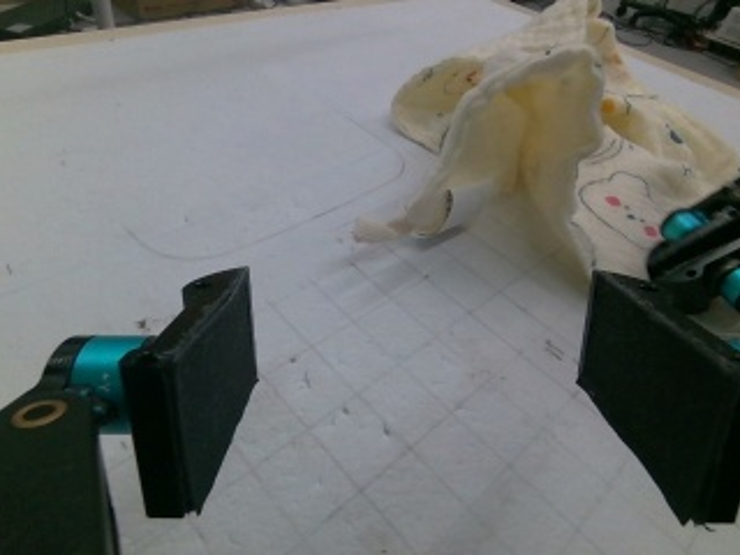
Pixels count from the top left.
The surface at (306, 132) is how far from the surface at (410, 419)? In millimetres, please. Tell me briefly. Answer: Roughly 182 mm in a straight line.
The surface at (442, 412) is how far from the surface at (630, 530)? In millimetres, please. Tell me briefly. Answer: Roughly 62 mm in a straight line.
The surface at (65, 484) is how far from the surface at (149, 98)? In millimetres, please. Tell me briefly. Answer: Roughly 282 mm in a straight line.
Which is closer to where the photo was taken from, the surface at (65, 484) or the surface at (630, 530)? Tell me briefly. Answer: The surface at (65, 484).
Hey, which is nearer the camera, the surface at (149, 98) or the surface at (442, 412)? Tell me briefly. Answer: The surface at (442, 412) is nearer.
